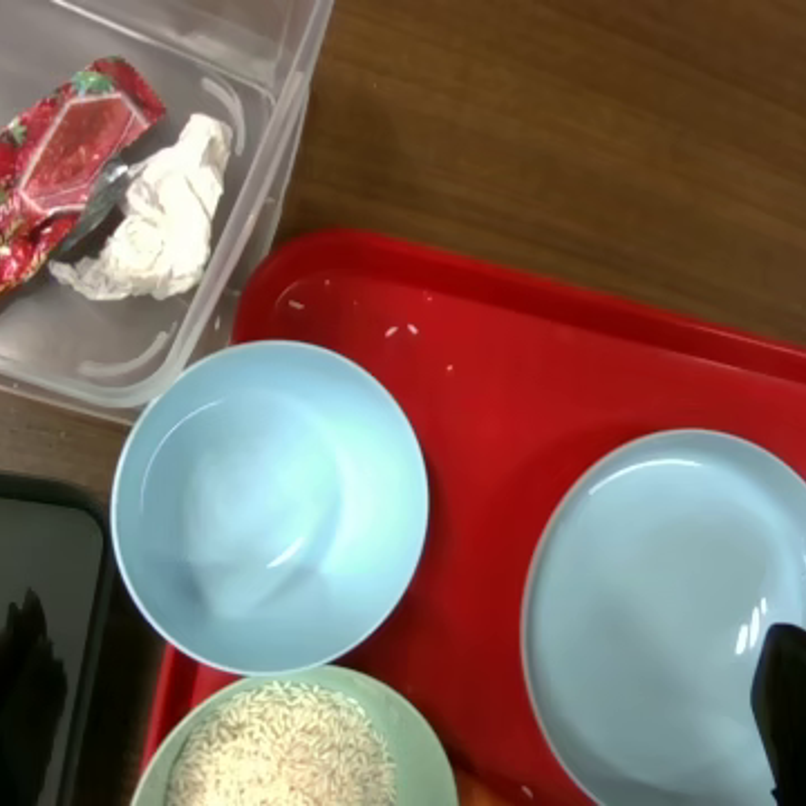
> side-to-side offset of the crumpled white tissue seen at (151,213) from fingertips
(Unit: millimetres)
104 millimetres to the left, more or less.
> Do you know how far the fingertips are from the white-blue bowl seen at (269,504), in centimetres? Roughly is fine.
22 centimetres, roughly.
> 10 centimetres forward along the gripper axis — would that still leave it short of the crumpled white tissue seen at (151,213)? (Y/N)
Y.
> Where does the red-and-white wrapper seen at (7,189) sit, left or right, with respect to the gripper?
My answer: left.
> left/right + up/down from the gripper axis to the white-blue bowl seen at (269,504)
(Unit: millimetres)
Go 59 millimetres to the left and 102 millimetres down.
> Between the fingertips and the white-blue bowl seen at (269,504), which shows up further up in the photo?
The white-blue bowl seen at (269,504) is further up in the photo.
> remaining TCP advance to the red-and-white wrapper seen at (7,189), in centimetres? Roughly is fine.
23 centimetres more.
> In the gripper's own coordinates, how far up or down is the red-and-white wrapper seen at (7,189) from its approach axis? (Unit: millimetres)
Move the gripper 22 millimetres up.
